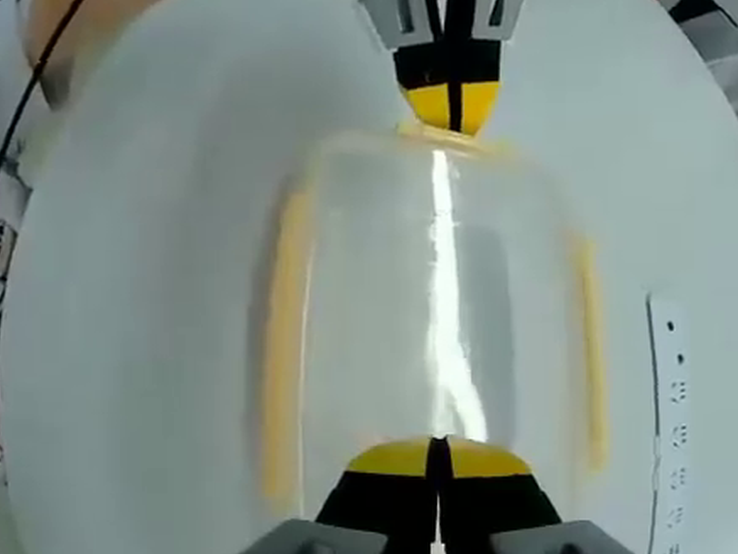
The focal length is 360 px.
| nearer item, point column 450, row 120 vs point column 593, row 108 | Point column 450, row 120 |
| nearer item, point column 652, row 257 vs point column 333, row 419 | Point column 333, row 419 |
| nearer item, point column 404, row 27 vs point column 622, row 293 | Point column 404, row 27 |
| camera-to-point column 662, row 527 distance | 17.4 cm |
